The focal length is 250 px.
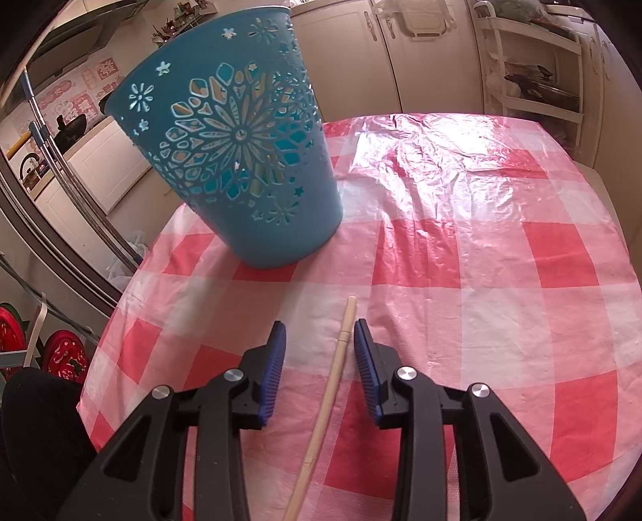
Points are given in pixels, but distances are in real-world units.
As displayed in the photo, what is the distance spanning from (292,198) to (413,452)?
0.135m

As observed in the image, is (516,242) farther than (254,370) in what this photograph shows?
Yes

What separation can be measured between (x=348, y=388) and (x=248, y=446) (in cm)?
6.4

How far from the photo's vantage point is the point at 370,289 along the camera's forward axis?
0.144 meters

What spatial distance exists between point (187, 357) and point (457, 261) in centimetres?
19.5

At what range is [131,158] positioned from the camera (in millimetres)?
809

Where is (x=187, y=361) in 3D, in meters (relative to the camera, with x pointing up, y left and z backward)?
(-0.067, 0.097, -0.150)

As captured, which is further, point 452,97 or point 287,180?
point 452,97

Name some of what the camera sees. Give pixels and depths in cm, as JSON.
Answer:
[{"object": "tablecloth", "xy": [482, 261], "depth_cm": 12.8}, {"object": "basket", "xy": [241, 168], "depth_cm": 11.3}]

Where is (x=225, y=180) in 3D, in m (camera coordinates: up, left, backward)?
(0.046, 0.049, -0.115)

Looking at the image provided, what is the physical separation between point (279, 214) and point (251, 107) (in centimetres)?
6.6

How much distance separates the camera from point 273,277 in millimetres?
175

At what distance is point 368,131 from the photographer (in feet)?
0.901

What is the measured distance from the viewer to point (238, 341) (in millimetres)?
149

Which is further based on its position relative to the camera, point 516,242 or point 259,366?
point 516,242

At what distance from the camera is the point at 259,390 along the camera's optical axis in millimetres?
70

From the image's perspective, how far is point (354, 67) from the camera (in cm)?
75.8

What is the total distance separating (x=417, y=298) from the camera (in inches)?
5.11
